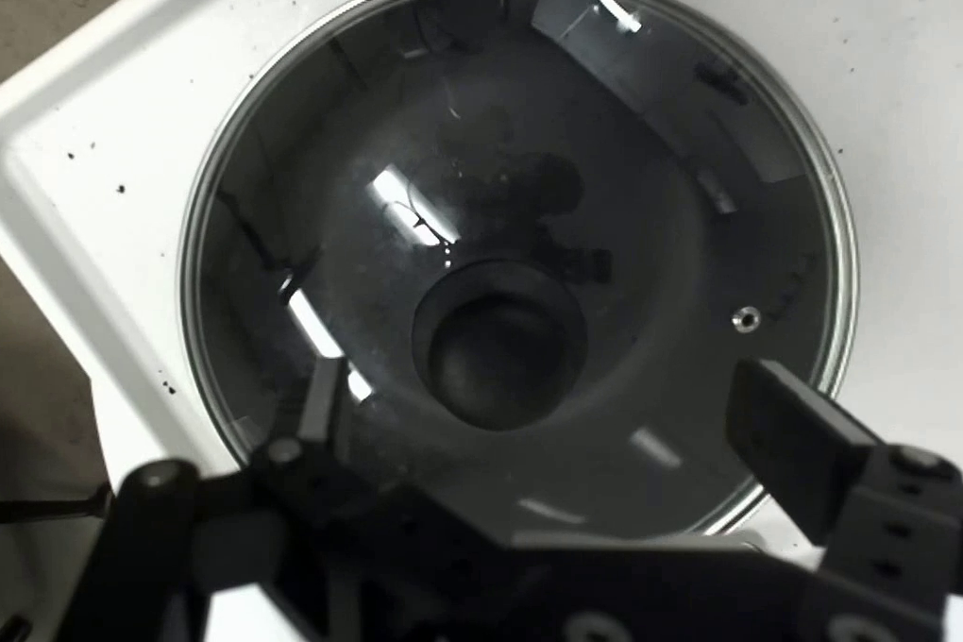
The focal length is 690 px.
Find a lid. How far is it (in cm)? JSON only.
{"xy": [520, 206], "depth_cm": 35.1}
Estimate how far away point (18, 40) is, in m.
1.119
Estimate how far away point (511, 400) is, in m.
0.219
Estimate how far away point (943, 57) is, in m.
0.319
